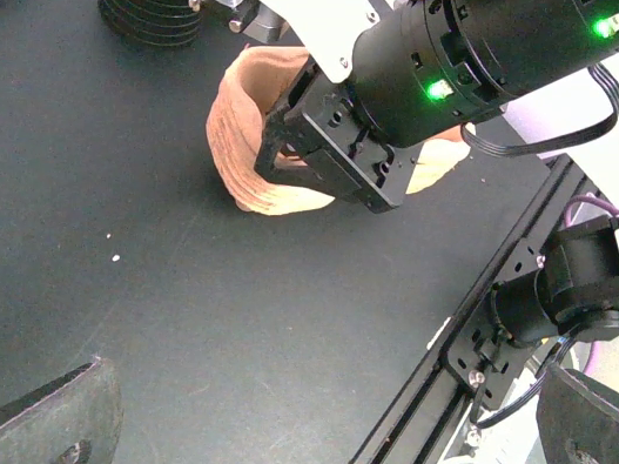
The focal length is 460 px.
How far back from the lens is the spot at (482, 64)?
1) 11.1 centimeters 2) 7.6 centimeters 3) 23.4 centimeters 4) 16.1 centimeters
4)
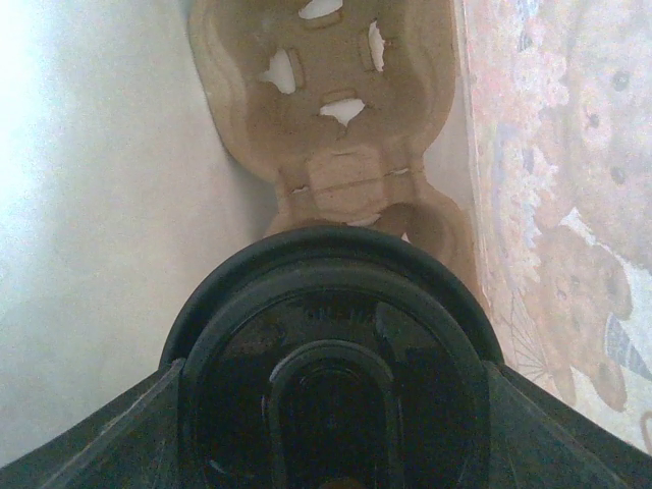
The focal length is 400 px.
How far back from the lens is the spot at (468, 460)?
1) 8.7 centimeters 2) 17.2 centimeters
1)
